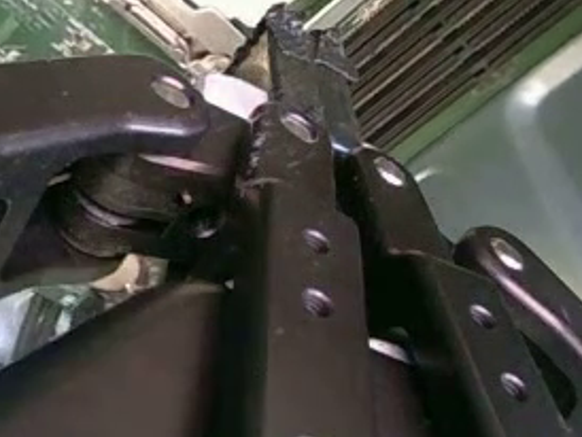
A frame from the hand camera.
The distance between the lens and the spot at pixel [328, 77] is 14.7 cm.
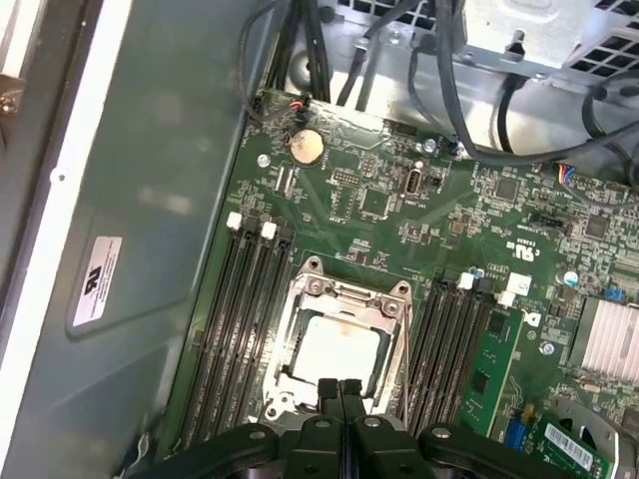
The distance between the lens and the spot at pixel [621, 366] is 22.6 cm.
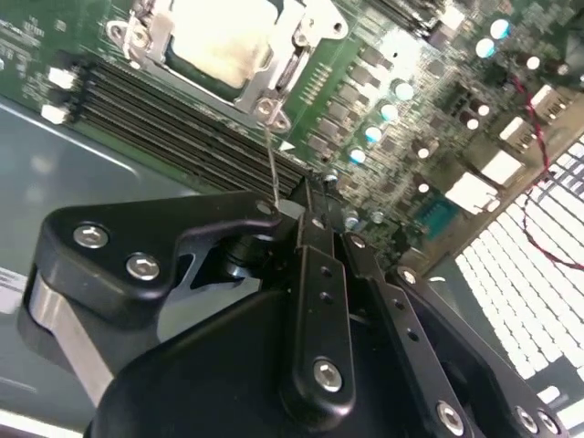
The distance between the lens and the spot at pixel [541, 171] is 17.3 cm.
